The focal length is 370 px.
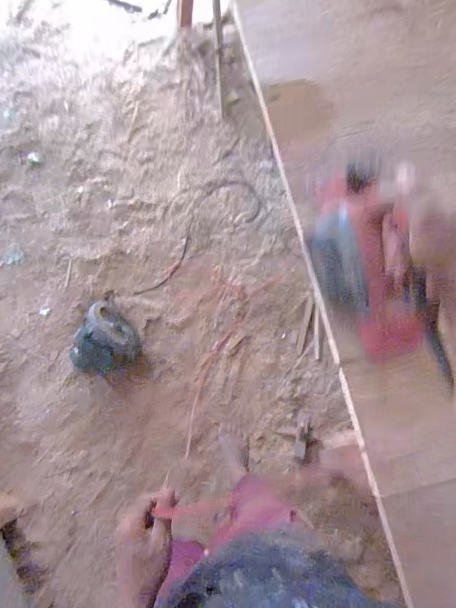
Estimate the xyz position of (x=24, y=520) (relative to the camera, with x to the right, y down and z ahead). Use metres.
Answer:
(-0.693, 0.740, 1.102)

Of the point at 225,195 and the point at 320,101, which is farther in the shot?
the point at 225,195

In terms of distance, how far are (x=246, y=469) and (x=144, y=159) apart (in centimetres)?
122.5

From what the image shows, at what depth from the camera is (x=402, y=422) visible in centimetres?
47.9

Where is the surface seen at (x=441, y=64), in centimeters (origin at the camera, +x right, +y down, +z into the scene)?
(32.4, -35.1, 65.5)

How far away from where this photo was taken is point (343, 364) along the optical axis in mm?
506

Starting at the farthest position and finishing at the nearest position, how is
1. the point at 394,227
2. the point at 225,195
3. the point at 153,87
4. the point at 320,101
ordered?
the point at 153,87 → the point at 225,195 → the point at 320,101 → the point at 394,227

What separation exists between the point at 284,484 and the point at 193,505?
1.053 feet

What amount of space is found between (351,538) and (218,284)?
976 mm

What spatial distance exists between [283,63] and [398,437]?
0.586 metres

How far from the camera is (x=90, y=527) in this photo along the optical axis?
1.102 m

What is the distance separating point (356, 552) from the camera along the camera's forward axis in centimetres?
107.5

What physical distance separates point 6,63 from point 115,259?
878 millimetres

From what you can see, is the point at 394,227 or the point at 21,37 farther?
the point at 21,37

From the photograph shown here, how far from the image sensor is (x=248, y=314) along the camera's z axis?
53.88 inches

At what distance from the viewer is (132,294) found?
1366mm

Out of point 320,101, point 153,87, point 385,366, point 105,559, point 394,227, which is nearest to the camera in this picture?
point 394,227

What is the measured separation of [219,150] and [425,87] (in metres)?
0.997

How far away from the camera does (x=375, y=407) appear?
1.607 feet

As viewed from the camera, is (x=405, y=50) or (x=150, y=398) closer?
(x=405, y=50)

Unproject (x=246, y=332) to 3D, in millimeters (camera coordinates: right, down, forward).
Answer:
(65, 123, 1358)

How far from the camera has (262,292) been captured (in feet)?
4.527

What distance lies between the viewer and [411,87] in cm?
64.3
